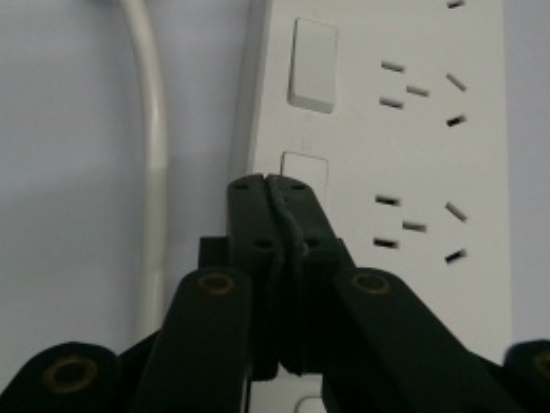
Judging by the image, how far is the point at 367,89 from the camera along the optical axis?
14.3 cm

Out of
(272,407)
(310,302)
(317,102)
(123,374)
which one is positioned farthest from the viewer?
(317,102)

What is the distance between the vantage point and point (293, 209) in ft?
0.292

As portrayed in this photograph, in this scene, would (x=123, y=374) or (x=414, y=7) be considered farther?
(x=414, y=7)

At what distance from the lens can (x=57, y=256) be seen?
0.126 metres

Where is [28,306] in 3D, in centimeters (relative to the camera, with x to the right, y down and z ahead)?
(-6.9, 2.8, 12.1)

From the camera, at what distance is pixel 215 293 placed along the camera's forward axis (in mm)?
70

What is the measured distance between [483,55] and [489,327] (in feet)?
0.296

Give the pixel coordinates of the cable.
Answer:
[150,148]

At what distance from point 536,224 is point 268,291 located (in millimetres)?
139

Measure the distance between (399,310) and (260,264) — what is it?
0.077 feet

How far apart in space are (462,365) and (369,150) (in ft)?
0.284

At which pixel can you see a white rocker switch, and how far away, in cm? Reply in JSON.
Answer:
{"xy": [304, 169], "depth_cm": 13.0}

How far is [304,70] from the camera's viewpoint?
136 mm

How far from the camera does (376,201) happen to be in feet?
0.450

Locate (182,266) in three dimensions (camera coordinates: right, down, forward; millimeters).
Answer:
(-28, 18, 137)

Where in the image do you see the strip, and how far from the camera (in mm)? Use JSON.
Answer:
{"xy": [420, 148], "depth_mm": 144}

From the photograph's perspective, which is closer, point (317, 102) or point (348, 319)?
point (348, 319)

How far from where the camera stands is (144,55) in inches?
4.97

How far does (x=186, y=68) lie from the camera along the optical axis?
152mm
